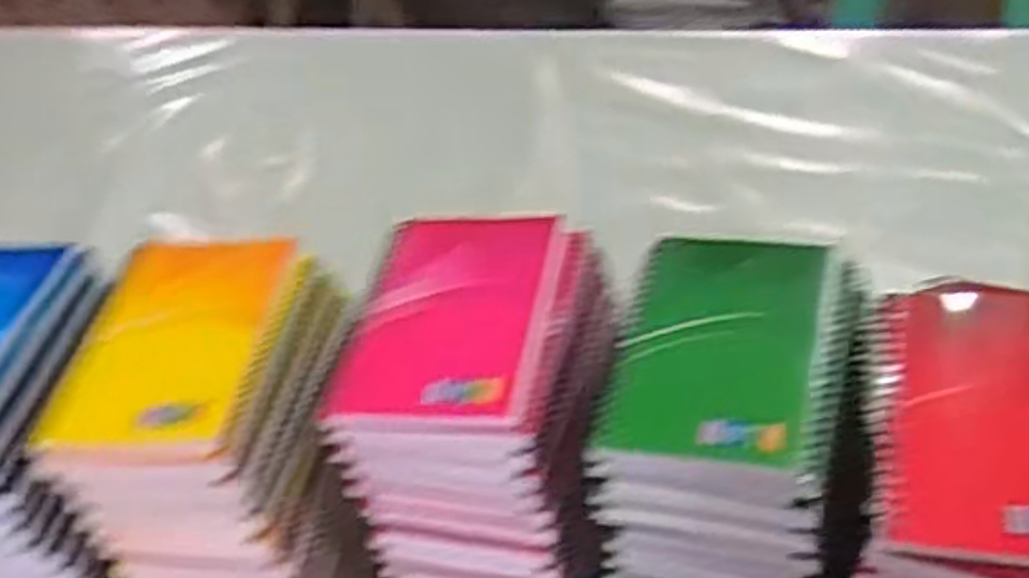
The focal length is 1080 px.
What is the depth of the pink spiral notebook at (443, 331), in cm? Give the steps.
Endpoints: (324, 413), (560, 218)
Actual span ≈ 13.8 cm
Span in the image = √((560 - 324)² + (413 - 218)²) = 306 px
Distance from the camera = focal length · actual span / span in the image = 1080 · 13.8 / 306 = 48.7 cm
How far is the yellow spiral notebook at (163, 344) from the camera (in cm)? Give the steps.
Endpoints: (32, 442), (294, 242)
Actual span ≈ 14.9 cm
Span in the image = √((294 - 32)² + (442 - 242)²) = 330 px
Distance from the camera = focal length · actual span / span in the image = 1080 · 14.9 / 330 = 48.8 cm
